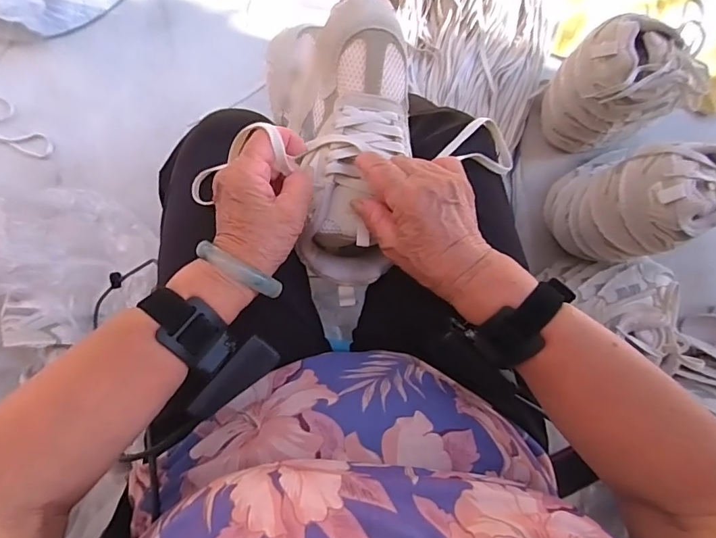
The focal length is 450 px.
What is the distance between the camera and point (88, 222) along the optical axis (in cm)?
68.8

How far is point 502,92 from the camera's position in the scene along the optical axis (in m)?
0.781

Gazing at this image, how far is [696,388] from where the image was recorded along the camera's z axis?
2.484 ft

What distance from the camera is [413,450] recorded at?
286mm

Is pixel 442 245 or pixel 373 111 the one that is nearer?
pixel 442 245

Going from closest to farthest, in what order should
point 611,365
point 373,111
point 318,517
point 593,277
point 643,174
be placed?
point 318,517, point 611,365, point 373,111, point 643,174, point 593,277

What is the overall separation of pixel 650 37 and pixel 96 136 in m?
0.826

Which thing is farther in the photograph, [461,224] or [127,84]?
[127,84]

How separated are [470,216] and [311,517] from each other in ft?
0.749

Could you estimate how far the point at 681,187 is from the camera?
20.76 inches

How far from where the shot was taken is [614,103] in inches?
24.51

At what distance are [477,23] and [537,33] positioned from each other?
0.386 feet

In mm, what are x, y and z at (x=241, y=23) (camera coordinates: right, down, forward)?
(-196, -409, 771)

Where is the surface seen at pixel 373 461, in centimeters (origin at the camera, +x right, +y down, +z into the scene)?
(1.0, 12.1, 27.7)

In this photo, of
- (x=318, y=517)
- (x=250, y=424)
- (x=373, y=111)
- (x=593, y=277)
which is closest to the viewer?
(x=318, y=517)

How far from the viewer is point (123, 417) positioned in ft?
0.867

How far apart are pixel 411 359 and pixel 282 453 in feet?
0.452

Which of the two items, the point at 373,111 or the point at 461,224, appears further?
the point at 373,111

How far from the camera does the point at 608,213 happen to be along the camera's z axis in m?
0.602

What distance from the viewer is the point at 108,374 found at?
0.826 feet

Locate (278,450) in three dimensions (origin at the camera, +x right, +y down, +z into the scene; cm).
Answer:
(-5.1, 11.7, 28.4)

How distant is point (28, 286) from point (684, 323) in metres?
1.150

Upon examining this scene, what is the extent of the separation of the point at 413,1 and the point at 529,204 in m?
0.402
